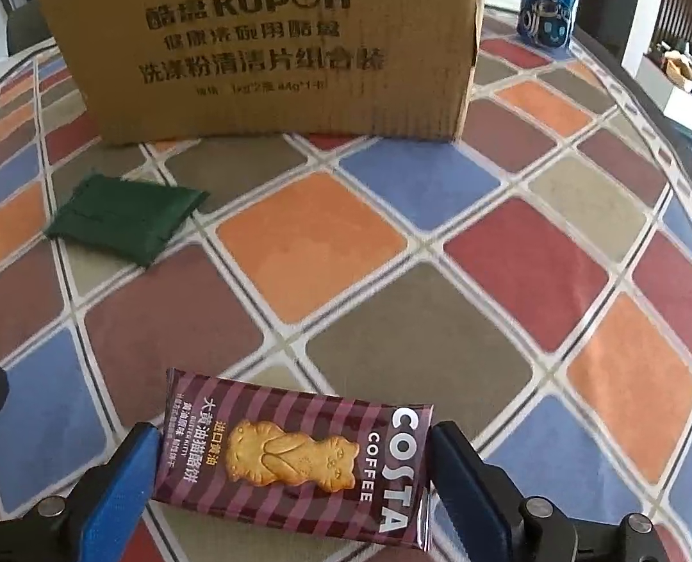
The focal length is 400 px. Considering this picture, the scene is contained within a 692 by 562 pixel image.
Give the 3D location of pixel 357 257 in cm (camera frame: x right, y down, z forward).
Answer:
(0.5, -1.0, 17.1)

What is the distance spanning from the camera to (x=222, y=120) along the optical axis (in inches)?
8.41

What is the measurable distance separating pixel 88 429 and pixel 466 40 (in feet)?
0.79

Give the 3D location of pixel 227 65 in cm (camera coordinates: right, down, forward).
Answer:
(-5.8, -11.6, 18.1)

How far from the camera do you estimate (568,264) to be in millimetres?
170

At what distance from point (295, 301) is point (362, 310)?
0.088 ft

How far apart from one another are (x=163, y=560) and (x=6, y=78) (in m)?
0.79

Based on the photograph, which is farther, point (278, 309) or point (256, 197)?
point (256, 197)

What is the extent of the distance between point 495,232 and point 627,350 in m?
0.09

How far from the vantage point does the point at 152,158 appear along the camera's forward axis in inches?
8.64

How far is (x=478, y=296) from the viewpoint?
160 millimetres

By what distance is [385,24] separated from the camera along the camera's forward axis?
0.16 meters

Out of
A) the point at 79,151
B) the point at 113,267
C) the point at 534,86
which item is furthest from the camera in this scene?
the point at 534,86

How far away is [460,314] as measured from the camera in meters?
0.15

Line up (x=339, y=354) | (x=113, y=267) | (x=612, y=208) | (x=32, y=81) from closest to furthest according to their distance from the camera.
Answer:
1. (x=339, y=354)
2. (x=113, y=267)
3. (x=612, y=208)
4. (x=32, y=81)

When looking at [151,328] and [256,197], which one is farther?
[256,197]

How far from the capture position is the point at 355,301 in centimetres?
15.8

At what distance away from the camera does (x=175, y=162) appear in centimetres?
21.5

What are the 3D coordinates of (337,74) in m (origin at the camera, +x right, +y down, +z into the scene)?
(-0.002, -0.107, 0.186)

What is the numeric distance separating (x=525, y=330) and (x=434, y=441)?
70mm

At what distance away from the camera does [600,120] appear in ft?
0.84

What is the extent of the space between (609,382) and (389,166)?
0.495 ft

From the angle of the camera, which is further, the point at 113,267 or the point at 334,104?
the point at 334,104
